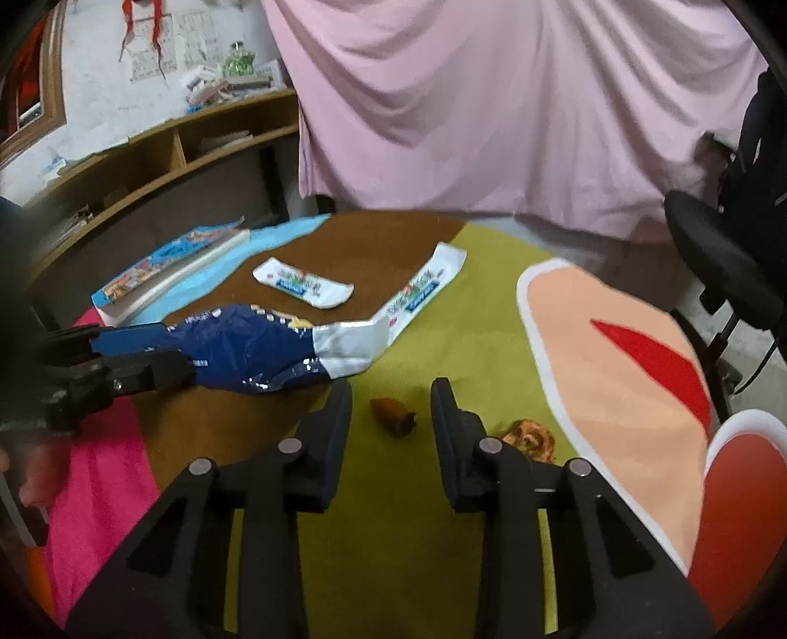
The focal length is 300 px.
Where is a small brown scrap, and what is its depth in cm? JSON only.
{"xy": [394, 417], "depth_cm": 11.9}
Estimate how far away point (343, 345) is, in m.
0.14
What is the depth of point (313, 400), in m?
0.14
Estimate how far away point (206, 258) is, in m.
0.28
